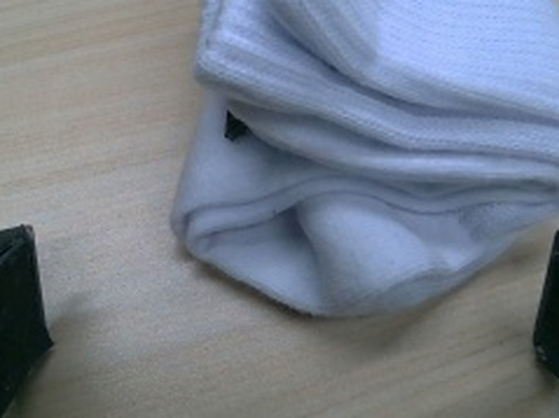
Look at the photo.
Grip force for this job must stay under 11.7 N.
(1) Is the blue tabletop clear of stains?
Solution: The tabletop isn't blue; it is a pale beige with a wood grain.
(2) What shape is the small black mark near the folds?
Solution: Roughly triangular
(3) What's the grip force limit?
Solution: The grip force must stay under 11.7 N.
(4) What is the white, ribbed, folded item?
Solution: Folded sock or socks
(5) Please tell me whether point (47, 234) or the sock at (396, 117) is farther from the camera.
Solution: Point (47, 234).
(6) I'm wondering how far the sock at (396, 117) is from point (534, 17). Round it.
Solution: About 0.04 meters.
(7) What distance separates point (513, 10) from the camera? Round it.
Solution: About 0.09 meters.
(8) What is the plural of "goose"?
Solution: The plural of "goose" is "geese".
